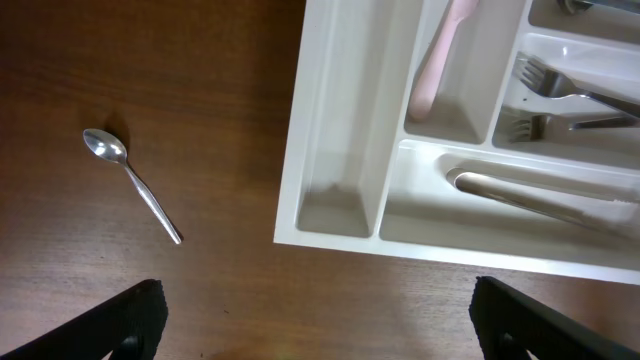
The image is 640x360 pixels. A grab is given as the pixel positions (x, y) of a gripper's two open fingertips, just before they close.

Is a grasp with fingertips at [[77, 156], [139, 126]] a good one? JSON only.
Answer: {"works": true}

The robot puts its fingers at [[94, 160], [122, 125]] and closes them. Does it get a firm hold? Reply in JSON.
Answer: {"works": true}

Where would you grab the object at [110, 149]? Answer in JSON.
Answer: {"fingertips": [[91, 155], [129, 132]]}

